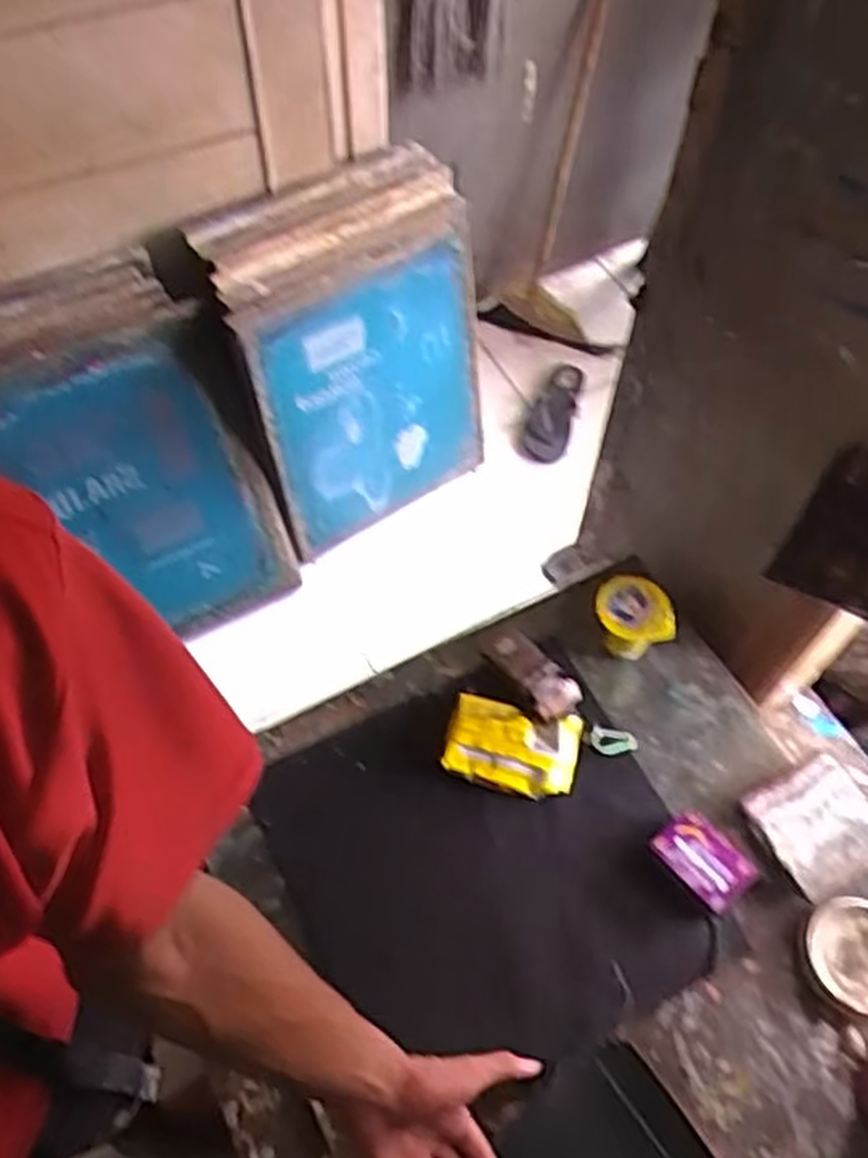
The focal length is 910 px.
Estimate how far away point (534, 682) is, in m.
0.971
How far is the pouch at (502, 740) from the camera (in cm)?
94.0
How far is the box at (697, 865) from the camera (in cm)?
88.6
